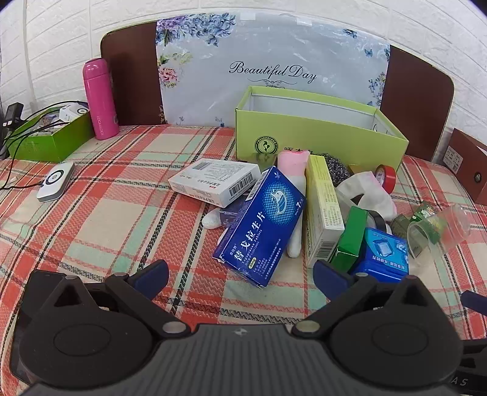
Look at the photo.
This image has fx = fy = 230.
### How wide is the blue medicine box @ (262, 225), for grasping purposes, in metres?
0.060 m.

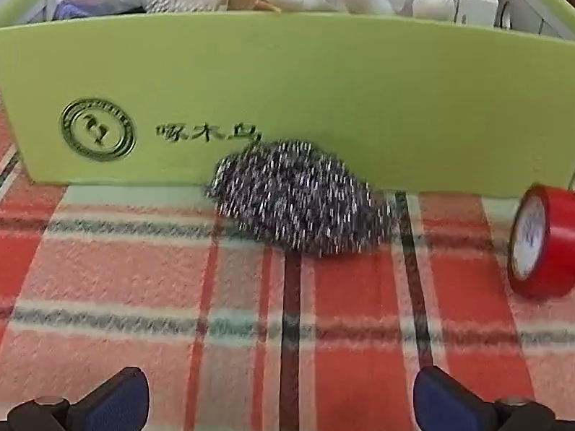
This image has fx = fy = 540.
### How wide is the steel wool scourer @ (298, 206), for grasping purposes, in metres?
0.043 m.

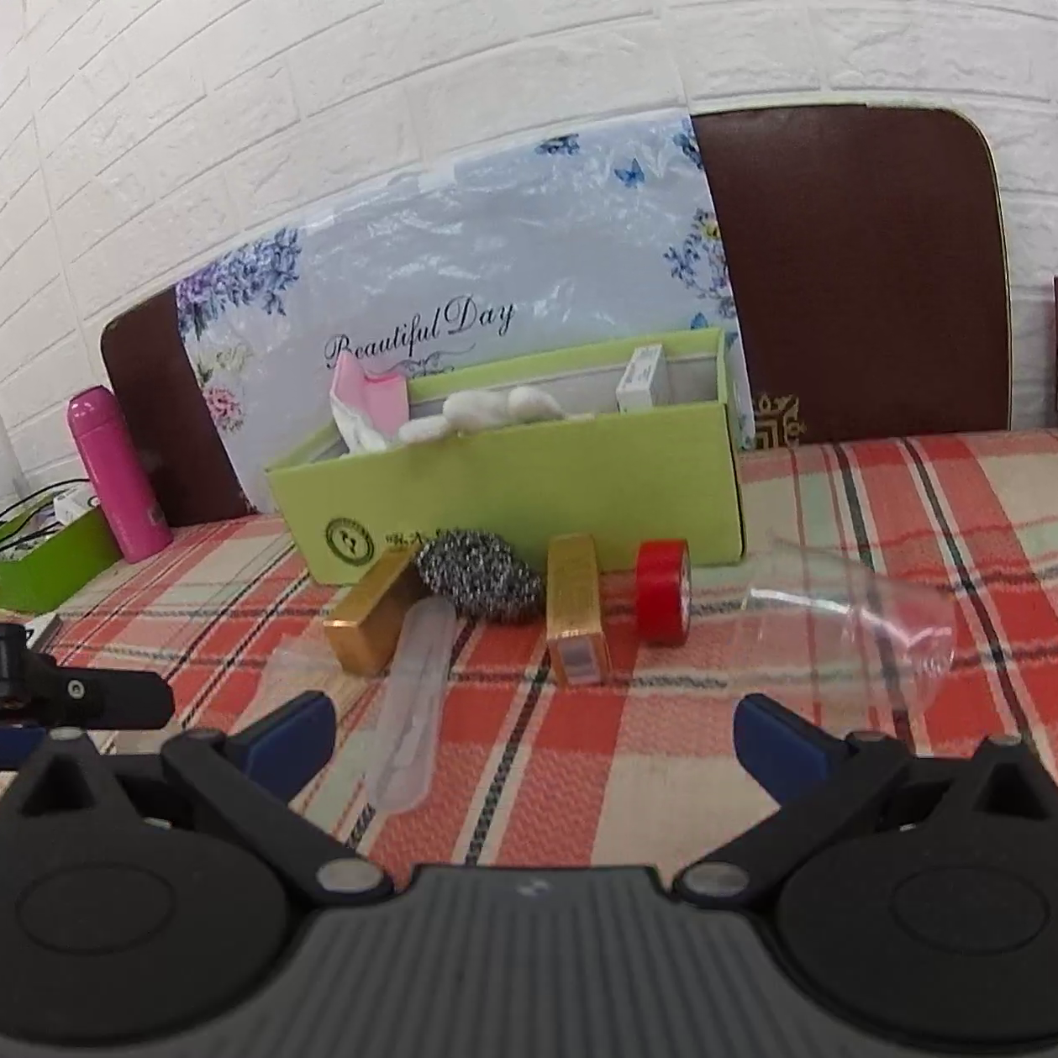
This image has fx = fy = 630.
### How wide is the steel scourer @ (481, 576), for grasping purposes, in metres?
0.045 m.

